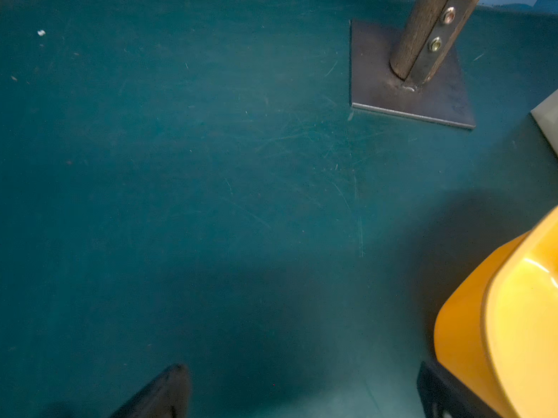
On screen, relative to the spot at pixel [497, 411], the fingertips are higher.
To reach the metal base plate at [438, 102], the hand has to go right.
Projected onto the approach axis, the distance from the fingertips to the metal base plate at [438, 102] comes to 22.7 centimetres.
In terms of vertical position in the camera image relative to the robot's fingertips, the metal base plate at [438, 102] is further up.
